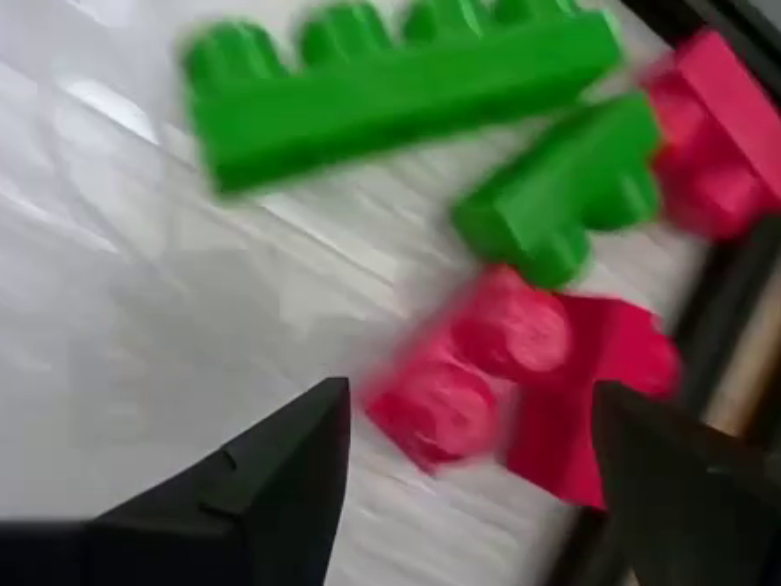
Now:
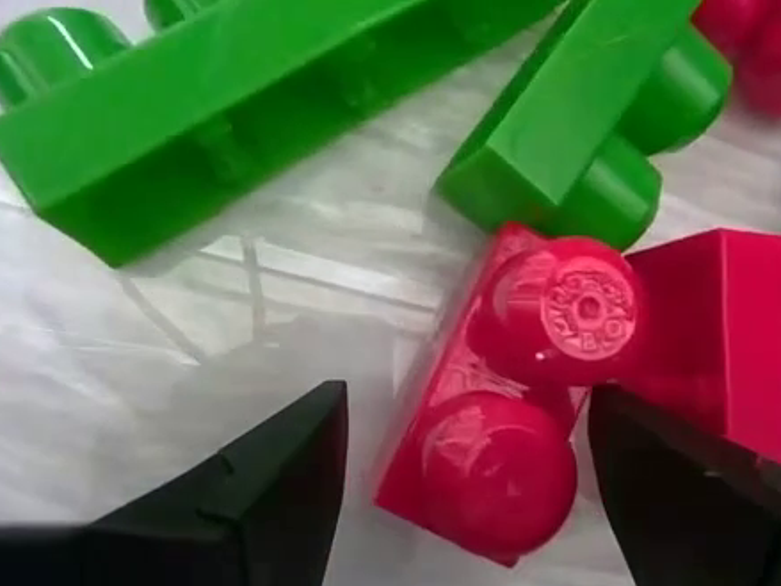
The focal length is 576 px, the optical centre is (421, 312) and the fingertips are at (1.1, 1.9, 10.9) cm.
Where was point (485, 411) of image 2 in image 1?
[453, 377]
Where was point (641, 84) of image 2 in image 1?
[600, 192]
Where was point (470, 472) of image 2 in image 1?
[436, 410]
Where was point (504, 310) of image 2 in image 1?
[484, 323]
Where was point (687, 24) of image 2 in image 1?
[642, 162]
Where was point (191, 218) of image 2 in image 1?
[267, 177]
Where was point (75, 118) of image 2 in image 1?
[249, 111]
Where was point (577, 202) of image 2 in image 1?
[538, 254]
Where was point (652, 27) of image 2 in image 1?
[619, 158]
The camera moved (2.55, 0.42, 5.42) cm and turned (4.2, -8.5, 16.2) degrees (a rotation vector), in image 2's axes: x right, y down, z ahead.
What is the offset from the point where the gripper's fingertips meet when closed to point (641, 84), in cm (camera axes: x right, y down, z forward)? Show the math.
Same point in image 1: (600, 192)
Lens distortion: small
Without the rotation = (600, 192) rotated by (-4.2, 8.5, -16.2) degrees = (657, 171)
Disparity in y = 171 - 84 = 87 px
Pixels from centre = 171 - 312 = -141 px
Depth = (focal length * move down - pixels from centre * move ahead) / disparity = (576 * 0.42 - (-141) * 5.42) / 87 = (241.92 - (-764.22)) / 87 = 1006.14 / 87 = 11.6 cm
Right of the camera = (x - centre x) * depth / focal length = (641 - 421) * 11.6 / 576 = 4.4 cm
Down from the camera = (y - centre y) * depth / focal length = (84 - 312) * 11.6 / 576 = -4.6 cm
From the fingertips = (right, down, depth) - fingertips = (4.4, -4.6, 11.6) - (1.1, 1.9, 10.9) = (3.3, -6.5, 0.7) cm
If I closed now, would that point be between the fingertips? no
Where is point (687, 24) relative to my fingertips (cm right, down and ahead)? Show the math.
Same point in image 1: (642, 162)
Lens distortion: small
Without the rotation = (642, 162) rotated by (-4.2, 8.5, -16.2) degrees = (691, 128)
Disparity in y = 128 - 24 = 104 px
Pixels from centre = 128 - 312 = -184 px
Depth = (focal length * move down - pixels from centre * move ahead) / disparity = (576 * 0.42 - (-184) * 5.42) / 104 = (241.92 - (-997.28)) / 104 = 1239.2 / 104 = 11.9 cm
Right of the camera = (x - centre x) * depth / focal length = (687 - 421) * 11.9 / 576 = 5.5 cm
Down from the camera = (y - centre y) * depth / focal length = (24 - 312) * 11.9 / 576 = -6.0 cm
From the fingertips = (right, down, depth) - fingertips = (5.5, -6.0, 11.9) - (1.1, 1.9, 10.9) = (4.4, -7.9, 1.0) cm
If I closed now, would that point be between the fingertips? no
